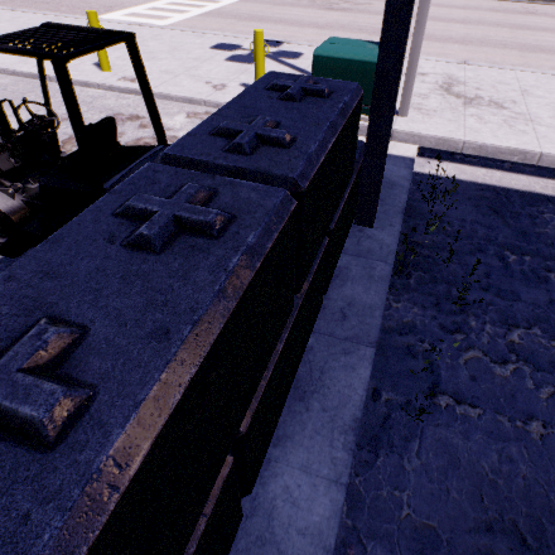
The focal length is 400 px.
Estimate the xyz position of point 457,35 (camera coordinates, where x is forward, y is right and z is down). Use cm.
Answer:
(1358, 655, -880)

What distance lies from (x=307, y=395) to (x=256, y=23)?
49.7 feet

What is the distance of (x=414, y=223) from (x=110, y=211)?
16.0ft

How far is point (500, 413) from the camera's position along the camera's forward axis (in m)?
3.95

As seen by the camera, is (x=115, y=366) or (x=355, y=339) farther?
(x=355, y=339)

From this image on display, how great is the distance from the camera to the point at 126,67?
30.6 feet

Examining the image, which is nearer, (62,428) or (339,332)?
(62,428)

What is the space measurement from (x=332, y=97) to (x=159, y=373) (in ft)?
8.97

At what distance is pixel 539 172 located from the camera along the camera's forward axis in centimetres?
677

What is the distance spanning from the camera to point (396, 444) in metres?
3.81

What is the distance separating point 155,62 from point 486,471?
10.4 m

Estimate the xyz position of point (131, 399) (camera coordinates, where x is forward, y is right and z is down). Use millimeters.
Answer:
(1307, -440, 365)

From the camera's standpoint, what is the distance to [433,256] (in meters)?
5.43

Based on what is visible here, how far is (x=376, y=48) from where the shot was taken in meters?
6.92

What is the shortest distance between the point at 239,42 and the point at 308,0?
10.1 metres

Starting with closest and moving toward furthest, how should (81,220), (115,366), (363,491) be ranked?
(115,366), (81,220), (363,491)

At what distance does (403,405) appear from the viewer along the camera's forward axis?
405 cm

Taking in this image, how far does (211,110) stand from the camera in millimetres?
7847

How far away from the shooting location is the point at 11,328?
151cm

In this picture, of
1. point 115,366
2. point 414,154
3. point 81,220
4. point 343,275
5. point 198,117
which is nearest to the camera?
point 115,366

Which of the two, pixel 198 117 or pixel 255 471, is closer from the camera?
pixel 255 471

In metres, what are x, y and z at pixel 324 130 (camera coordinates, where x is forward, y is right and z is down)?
(2.76, 0.34, -1.04)

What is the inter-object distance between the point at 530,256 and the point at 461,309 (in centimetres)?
156
